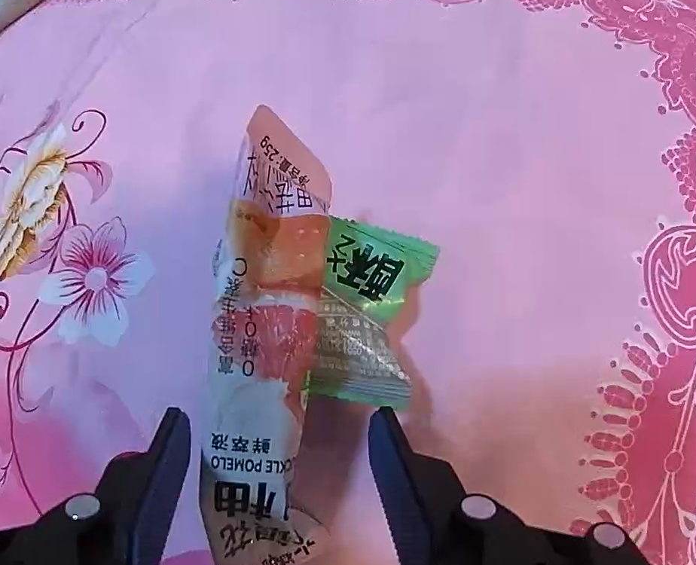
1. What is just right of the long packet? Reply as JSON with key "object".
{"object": "small green packet"}
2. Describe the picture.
A long pomelo-printed packet and a small green packet lie on a pink floral cloth, with black gripper fingers at the bottom edge.
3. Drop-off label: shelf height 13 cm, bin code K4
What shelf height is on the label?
The shelf height on the label is 13 cm.
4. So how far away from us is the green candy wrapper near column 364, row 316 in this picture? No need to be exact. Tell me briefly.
About 135 millimetres.
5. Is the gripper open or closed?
The gripper is open, with its two fingers spread apart.
